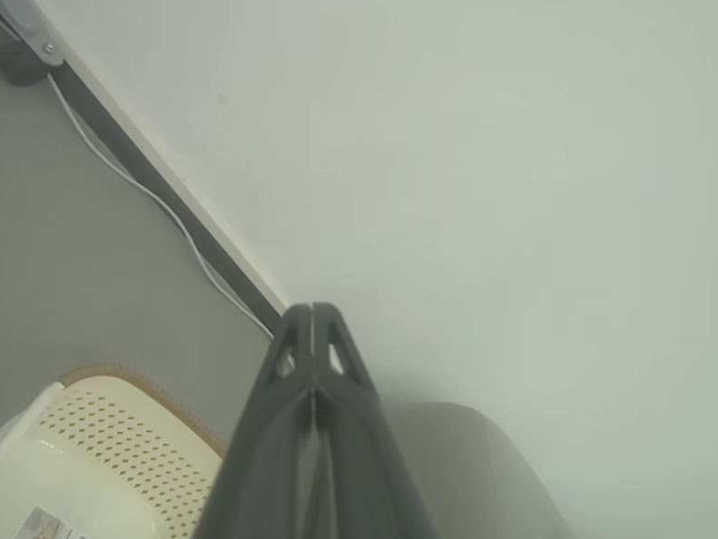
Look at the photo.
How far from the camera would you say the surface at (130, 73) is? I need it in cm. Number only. 63.8
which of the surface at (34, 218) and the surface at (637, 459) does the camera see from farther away surface at (637, 459)
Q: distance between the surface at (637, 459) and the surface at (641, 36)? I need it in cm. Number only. 83.3
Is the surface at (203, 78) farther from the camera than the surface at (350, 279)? No
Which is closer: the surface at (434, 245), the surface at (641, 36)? surface at (641, 36)
